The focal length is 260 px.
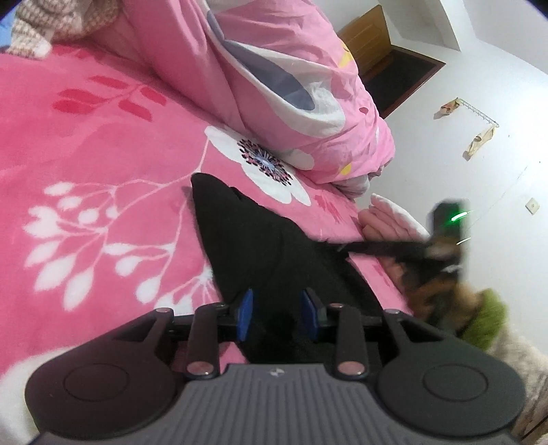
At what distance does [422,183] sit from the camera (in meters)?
1.597

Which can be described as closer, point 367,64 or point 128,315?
point 128,315

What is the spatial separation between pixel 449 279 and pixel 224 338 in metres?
0.244

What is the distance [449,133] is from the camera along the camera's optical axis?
4.959 feet

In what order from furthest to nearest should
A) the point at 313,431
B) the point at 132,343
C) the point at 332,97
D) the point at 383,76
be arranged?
the point at 383,76 > the point at 332,97 > the point at 132,343 > the point at 313,431

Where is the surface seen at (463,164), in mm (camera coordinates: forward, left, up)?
(1386, -1321, 487)

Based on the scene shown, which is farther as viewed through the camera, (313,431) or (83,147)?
(83,147)

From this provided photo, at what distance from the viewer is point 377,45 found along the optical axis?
2041 millimetres

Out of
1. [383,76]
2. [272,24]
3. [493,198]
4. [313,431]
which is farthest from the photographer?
[383,76]

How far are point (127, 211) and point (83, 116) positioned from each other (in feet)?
0.377

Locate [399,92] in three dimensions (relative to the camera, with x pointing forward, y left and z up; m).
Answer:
(2.005, -1.209, 1.388)

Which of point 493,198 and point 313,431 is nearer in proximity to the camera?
point 313,431

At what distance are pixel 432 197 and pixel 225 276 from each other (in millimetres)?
1775

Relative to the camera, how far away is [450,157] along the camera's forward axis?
1474mm

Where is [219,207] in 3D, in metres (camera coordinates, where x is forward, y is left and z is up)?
(0.195, 0.043, 0.020)

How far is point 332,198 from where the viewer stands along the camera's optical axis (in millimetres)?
695

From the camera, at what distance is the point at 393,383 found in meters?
0.052

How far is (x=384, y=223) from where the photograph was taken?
669 millimetres

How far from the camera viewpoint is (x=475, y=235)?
1233 mm

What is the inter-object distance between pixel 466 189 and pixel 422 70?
4.774ft

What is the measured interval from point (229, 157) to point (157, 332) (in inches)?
12.28

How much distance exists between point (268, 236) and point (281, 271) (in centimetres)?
3.2

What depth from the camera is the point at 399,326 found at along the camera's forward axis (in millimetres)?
79
